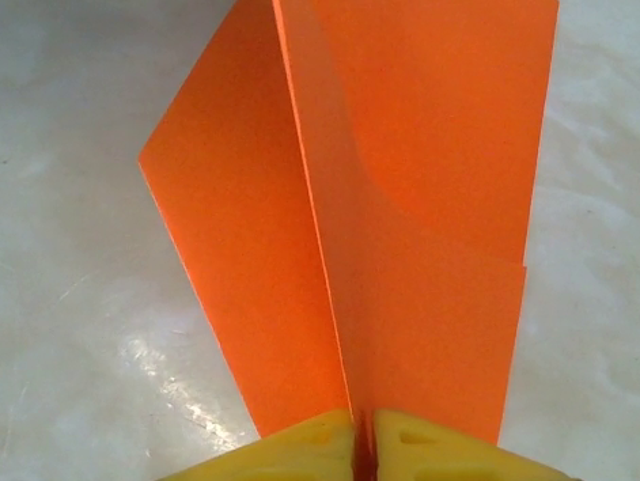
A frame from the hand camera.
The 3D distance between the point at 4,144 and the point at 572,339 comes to 0.146 m.
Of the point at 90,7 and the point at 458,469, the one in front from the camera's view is the point at 458,469.
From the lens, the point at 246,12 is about 0.165 m away.
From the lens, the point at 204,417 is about 0.109 m away.
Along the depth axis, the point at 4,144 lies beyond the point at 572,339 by 0.024 m.
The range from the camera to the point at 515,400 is 0.110 m.
